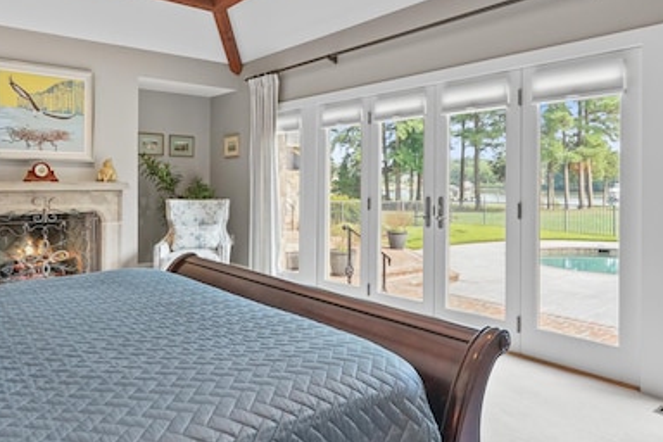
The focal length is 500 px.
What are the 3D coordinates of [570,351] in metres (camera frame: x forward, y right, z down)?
(3.34, 1.51, 0.82)

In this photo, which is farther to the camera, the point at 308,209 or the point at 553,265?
the point at 308,209

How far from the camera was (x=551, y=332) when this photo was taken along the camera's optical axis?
3444 millimetres

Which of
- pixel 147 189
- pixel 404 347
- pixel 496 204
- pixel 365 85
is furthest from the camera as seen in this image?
pixel 147 189

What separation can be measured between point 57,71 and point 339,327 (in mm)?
4430

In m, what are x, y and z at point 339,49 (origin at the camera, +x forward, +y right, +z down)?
(4.75, 0.07, -1.67)

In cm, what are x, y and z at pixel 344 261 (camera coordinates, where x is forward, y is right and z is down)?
(501, 12, 38)

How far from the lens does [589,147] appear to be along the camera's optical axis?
10.6ft

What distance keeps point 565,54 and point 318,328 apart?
2615 millimetres

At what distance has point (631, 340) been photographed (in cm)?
309

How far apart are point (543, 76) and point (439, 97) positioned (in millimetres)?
845

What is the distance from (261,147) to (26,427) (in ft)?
15.9

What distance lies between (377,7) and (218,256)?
3125 mm

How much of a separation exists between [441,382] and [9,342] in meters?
1.19

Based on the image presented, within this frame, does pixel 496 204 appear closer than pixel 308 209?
Yes

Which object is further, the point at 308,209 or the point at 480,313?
the point at 308,209

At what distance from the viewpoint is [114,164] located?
519 cm

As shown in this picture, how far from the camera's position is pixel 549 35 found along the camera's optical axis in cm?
324

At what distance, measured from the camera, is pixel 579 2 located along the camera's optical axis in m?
3.10

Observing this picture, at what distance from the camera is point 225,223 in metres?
5.73

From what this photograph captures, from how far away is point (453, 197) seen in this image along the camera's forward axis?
3.97 m

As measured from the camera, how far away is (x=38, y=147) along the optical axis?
473 cm

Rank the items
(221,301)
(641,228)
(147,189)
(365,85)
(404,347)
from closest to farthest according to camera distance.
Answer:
1. (404,347)
2. (221,301)
3. (641,228)
4. (365,85)
5. (147,189)
